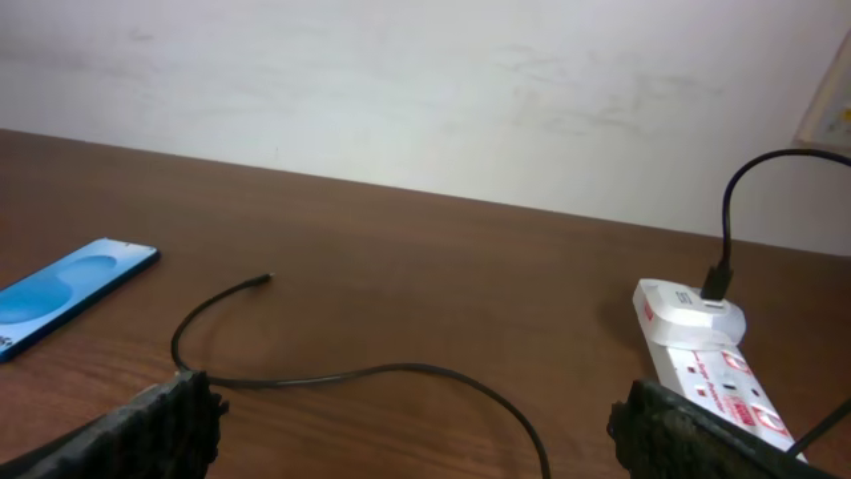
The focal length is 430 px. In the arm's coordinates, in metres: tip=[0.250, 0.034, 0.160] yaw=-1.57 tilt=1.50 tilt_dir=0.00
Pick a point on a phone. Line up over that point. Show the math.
Phone: at (57, 292)
Where the gripper would land: below the image
Error right in the image ≈ -0.303 m
Error up in the image ≈ 0.229 m
Image right, in the arm's axes = (cos(yaw), sin(yaw)) = (cos(-1.57), sin(-1.57)) = (0.001, -1.000)
Image up, in the arm's axes = (-sin(yaw), cos(yaw)) = (1.000, 0.001)
Move = error right × image right + error up × image up = -0.303 × (0.001, -1.000) + 0.229 × (1.000, 0.001) = (0.229, 0.303) m
Goal = tip + move = (0.250, 0.034) + (0.229, 0.303) = (0.479, 0.337) m
Distance to move = √(0.229² + 0.303²) = 0.380 m
Lined up already (within 0.02 m)? 0.380 ≥ 0.02, so no
